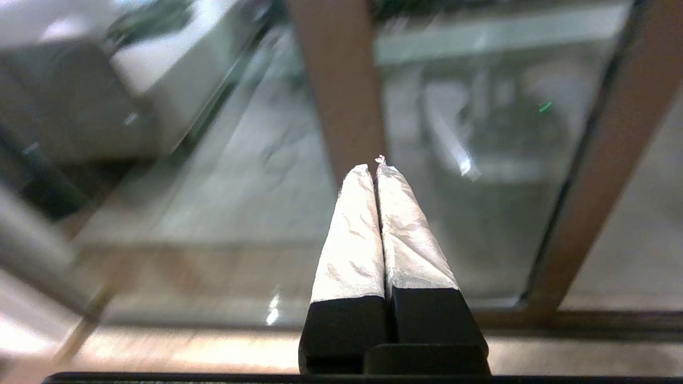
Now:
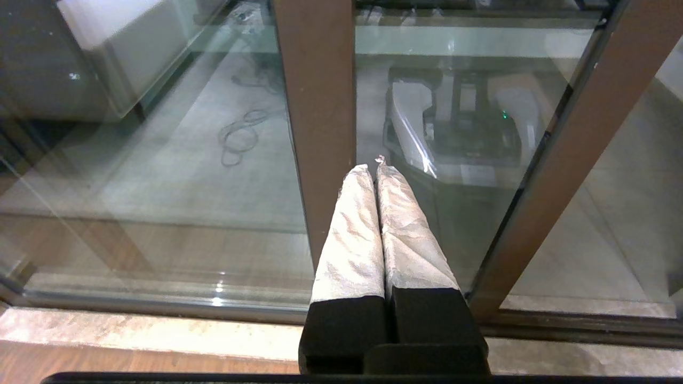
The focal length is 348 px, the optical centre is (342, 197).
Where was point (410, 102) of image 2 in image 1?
[444, 104]
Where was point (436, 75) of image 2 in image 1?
[469, 74]
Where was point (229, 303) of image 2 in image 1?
[282, 318]
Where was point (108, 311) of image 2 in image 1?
[177, 327]
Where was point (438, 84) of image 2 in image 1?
[472, 83]
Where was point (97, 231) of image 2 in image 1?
[160, 256]
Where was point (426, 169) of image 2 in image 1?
[466, 170]
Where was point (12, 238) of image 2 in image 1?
[91, 267]
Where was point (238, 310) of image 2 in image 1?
[291, 323]
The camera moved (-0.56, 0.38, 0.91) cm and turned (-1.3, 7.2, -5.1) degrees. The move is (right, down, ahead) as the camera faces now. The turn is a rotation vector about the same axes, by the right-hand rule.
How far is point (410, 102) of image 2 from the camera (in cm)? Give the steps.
Same point in image 1: (444, 104)
Lens distortion: small
Corrected for the turn = (444, 104) rotated by (1.3, -7.2, 5.1) degrees = (406, 106)
Shift in x = 406 - 410 = -4 px, too small to triangulate
Depth by eye ~ 51.8 cm
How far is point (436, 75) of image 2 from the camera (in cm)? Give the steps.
Same point in image 1: (469, 74)
Lens distortion: small
Corrected for the turn = (469, 74) rotated by (1.3, -7.2, 5.1) degrees = (432, 80)
Shift in y = 80 - 75 = 5 px, too small to triangulate
Depth by eye ~ 48.5 cm
